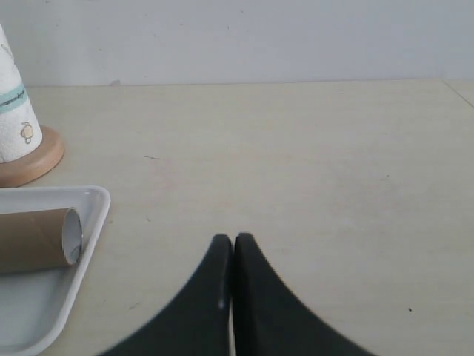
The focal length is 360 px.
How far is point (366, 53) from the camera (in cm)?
64.4
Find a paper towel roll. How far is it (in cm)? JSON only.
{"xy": [20, 131], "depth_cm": 43.6}
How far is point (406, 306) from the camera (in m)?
0.297
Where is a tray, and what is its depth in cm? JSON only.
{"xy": [37, 300], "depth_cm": 31.0}
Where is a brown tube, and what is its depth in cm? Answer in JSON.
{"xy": [38, 240], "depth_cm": 30.7}
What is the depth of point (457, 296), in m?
0.304
